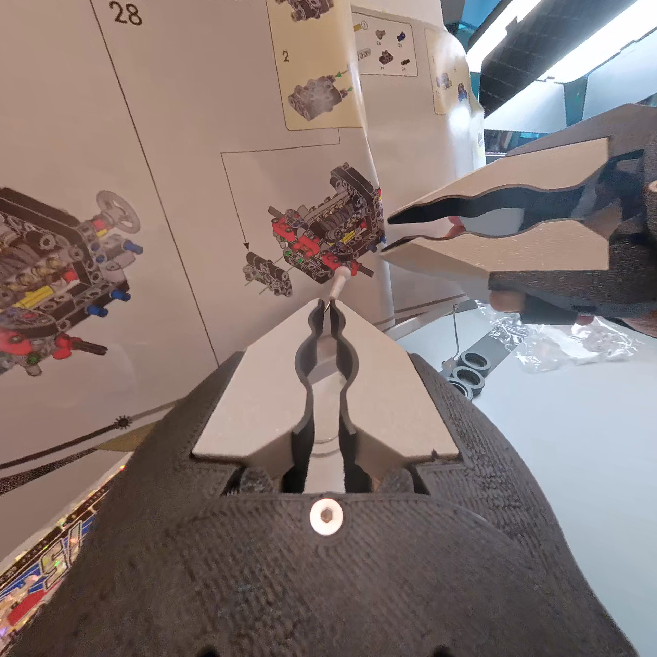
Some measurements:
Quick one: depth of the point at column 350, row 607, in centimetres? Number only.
4.0

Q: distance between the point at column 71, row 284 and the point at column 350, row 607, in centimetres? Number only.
13.2

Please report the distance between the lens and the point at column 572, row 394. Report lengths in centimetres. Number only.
38.2

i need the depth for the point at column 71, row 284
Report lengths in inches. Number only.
4.1

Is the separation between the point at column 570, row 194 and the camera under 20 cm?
yes

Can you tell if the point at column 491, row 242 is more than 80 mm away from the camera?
yes

